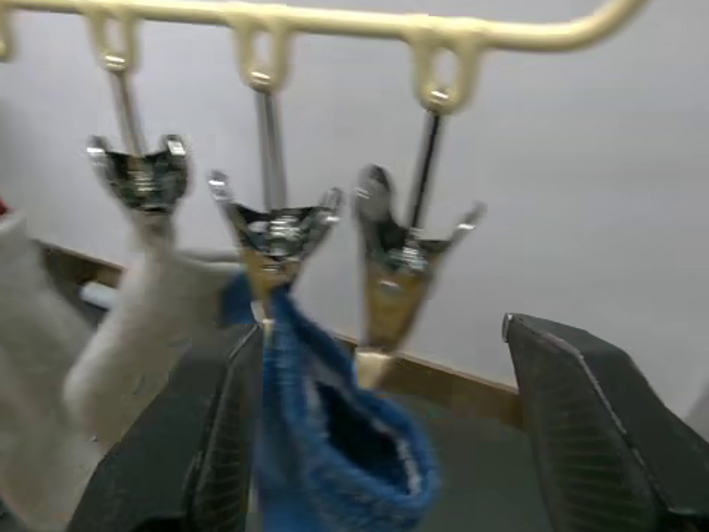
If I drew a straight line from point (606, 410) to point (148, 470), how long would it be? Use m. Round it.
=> 0.05 metres
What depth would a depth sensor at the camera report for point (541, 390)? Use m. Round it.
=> 0.09 metres
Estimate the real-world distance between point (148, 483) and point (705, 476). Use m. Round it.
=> 0.06 metres
